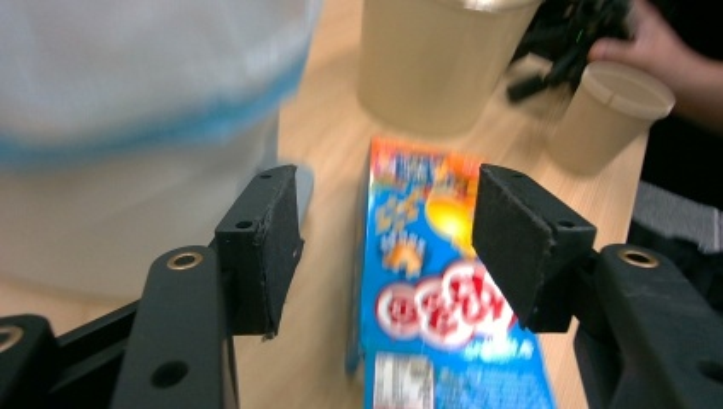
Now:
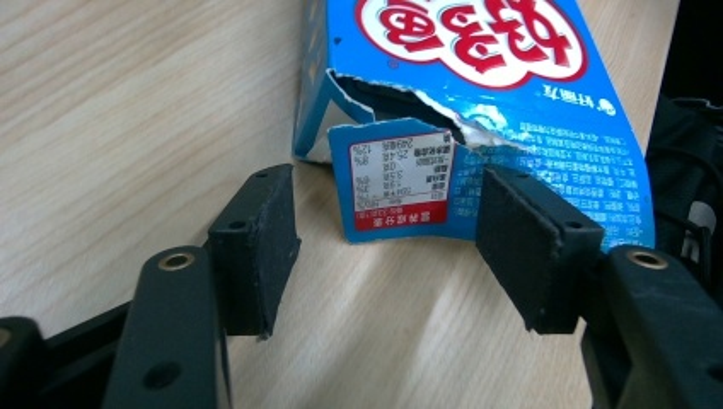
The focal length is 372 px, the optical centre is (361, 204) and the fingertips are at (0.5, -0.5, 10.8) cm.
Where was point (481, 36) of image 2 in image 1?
[447, 306]
